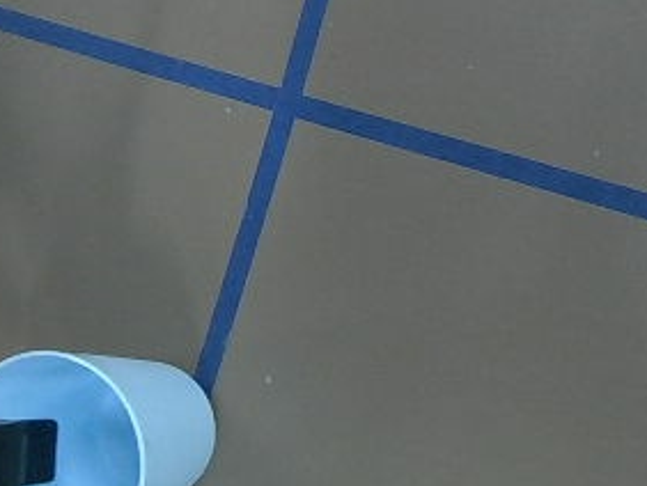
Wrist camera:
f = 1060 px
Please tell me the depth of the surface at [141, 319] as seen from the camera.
0.464 metres.
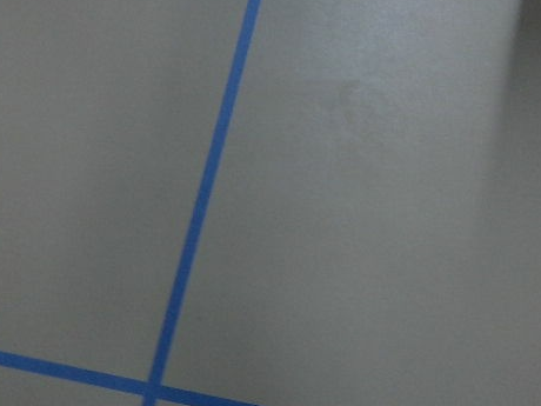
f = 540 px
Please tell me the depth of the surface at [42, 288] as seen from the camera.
0.418 metres.
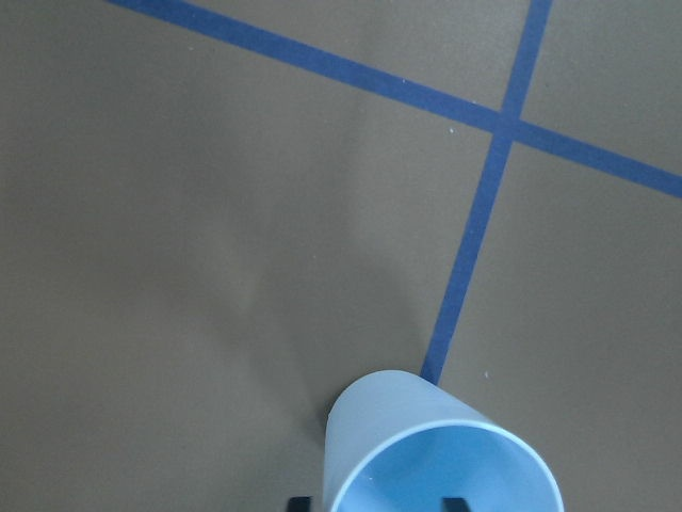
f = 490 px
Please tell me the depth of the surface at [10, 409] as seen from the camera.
0.208 metres.
